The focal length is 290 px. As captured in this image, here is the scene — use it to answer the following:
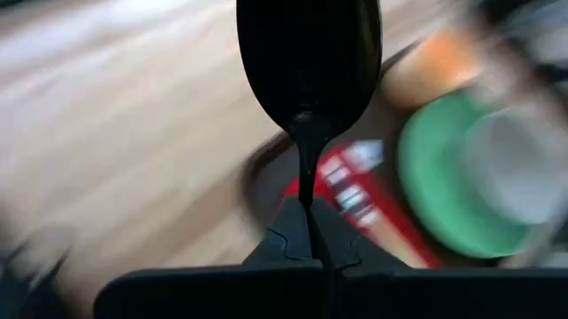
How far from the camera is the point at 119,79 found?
1.237 ft

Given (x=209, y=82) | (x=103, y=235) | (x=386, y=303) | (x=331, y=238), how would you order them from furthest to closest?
(x=209, y=82), (x=103, y=235), (x=331, y=238), (x=386, y=303)

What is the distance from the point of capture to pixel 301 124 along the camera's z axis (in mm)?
98

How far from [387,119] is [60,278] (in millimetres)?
480

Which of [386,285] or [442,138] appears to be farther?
[442,138]

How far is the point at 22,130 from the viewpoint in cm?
33.4

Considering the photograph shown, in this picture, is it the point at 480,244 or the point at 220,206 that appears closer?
the point at 220,206

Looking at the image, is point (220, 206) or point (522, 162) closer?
point (220, 206)

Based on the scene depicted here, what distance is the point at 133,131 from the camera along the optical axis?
0.365 metres

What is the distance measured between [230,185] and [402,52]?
1.288 ft

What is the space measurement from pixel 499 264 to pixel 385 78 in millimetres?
337

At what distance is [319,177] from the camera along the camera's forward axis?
0.400 m

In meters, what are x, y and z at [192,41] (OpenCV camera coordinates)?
(-0.133, -0.172, 0.418)

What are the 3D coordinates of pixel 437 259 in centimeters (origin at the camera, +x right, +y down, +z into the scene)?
(22.3, 14.6, 41.3)

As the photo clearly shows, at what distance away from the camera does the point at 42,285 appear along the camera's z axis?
0.299 metres

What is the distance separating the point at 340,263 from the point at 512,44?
2.517 ft

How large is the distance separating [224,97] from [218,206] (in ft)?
0.505

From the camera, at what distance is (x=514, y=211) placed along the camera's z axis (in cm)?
41.8

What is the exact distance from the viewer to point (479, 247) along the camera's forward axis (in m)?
0.410

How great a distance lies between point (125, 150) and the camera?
1.171 feet

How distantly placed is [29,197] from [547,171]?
709mm

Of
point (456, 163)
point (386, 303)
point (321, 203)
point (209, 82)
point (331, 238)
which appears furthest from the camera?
point (456, 163)

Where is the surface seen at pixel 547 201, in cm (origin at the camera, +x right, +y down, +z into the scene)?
(40.3, 6.4, 43.3)
